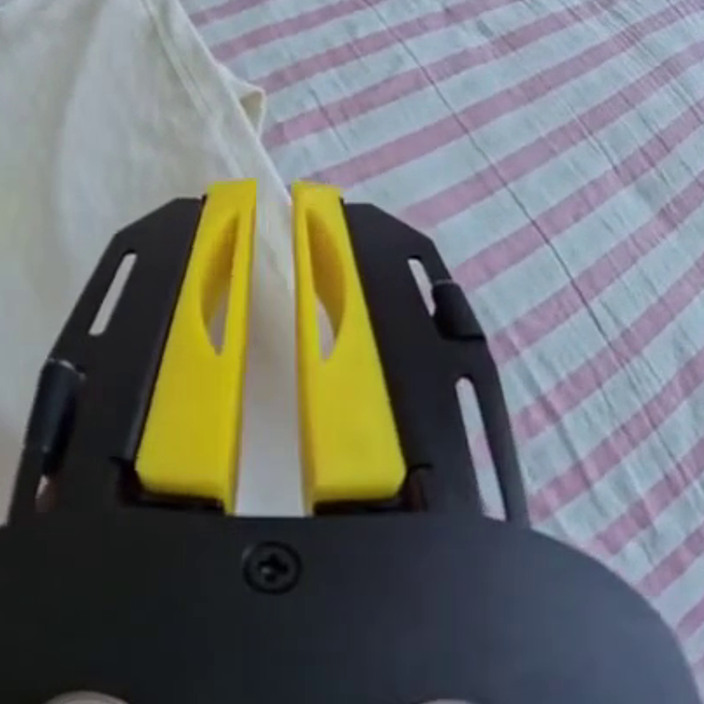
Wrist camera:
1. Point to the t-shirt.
x=25, y=161
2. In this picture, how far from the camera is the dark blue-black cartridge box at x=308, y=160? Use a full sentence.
I'd need a view that shows the dark blue-black cartridge box, and this one doesn't.
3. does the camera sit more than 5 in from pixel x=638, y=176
yes
